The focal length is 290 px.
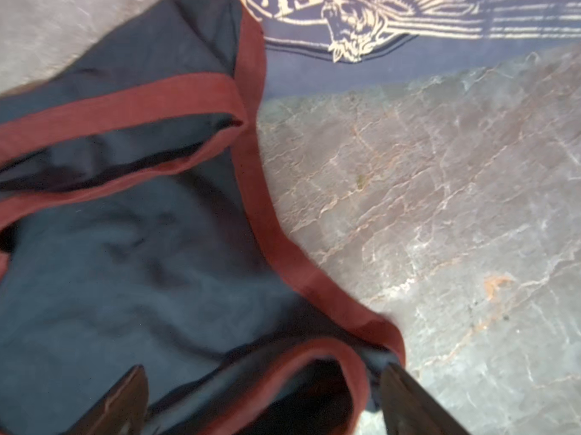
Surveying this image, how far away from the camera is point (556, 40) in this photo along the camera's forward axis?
0.526 ft

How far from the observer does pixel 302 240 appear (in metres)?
0.177

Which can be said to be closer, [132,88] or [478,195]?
[132,88]

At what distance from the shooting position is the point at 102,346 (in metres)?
0.159

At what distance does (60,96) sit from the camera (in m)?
0.140

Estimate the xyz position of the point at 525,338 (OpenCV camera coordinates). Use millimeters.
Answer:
(141, 69, 190)

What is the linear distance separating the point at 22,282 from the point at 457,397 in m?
0.269

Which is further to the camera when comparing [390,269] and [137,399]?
[390,269]

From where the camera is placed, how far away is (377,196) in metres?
0.183

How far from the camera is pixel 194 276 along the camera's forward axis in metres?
0.167

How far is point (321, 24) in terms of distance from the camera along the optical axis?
15.4 centimetres

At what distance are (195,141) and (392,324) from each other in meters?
0.157

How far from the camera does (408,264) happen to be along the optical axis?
184 mm

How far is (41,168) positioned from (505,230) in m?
0.282

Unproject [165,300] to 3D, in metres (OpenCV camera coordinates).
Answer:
(-0.076, 0.047, 0.164)

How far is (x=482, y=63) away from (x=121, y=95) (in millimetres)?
188

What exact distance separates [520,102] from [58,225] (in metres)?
0.294

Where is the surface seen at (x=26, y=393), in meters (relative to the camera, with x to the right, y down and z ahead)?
(-0.156, 0.098, 0.152)

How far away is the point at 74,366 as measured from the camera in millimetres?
156

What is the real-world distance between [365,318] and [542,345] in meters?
0.110

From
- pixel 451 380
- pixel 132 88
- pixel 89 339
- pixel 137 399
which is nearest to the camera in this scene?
pixel 137 399

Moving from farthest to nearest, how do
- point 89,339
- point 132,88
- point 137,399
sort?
point 89,339 > point 132,88 > point 137,399

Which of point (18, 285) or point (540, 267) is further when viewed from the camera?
point (540, 267)
